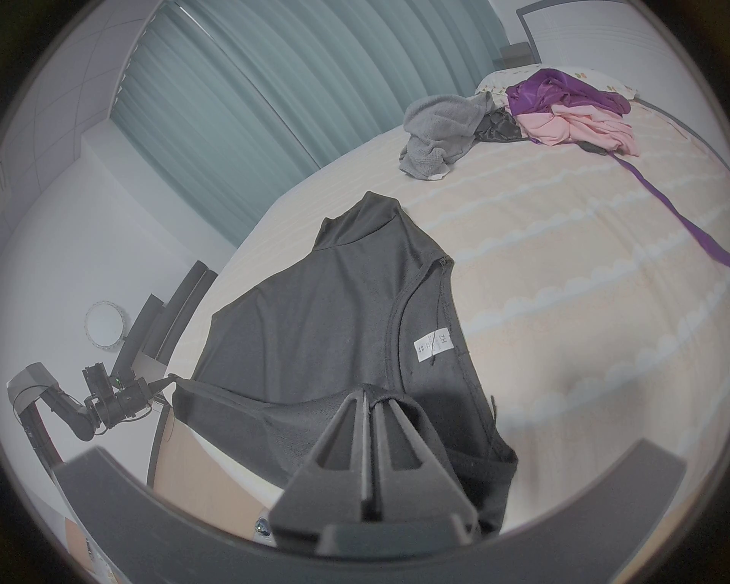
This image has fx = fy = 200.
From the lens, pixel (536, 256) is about 145 mm away.
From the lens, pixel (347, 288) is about 251 mm away.
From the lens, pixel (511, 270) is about 154 mm away.
